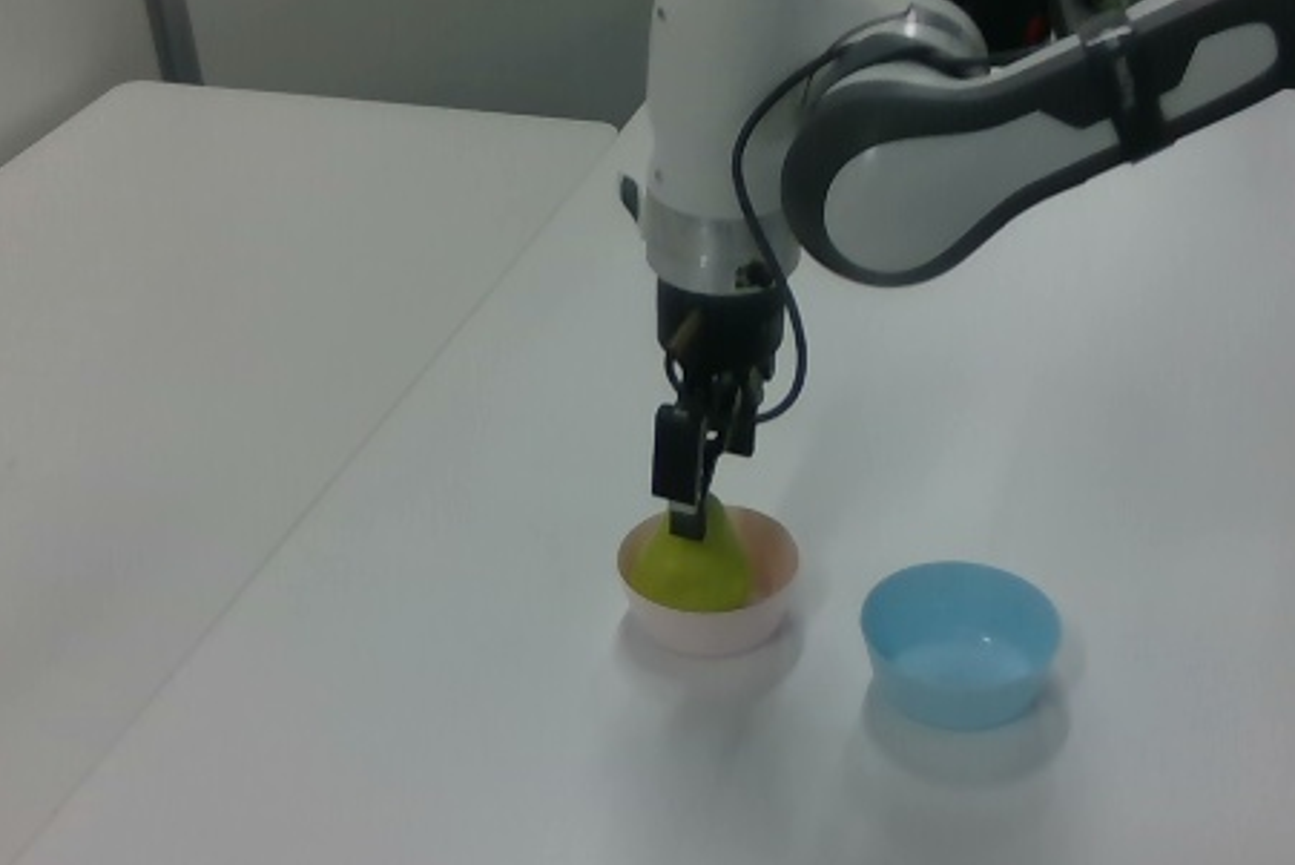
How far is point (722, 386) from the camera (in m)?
1.010
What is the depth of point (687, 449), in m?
0.987
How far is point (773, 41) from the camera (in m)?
0.864
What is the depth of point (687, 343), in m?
0.985
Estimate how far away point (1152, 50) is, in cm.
77.1
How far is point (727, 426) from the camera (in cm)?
102.0
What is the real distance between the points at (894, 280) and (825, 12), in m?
0.141
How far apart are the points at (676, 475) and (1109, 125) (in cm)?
33.3
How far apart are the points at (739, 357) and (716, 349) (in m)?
0.015
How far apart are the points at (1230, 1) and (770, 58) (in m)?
0.217
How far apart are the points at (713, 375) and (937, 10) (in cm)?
23.1
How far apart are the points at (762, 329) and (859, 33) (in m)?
0.177
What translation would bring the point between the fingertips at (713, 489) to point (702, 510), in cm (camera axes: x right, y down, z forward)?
-1.1, 1.3, -5.4
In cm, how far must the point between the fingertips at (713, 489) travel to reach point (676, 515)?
6.1
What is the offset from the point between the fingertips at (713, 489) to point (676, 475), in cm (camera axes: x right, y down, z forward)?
-2.7, -0.7, -7.0
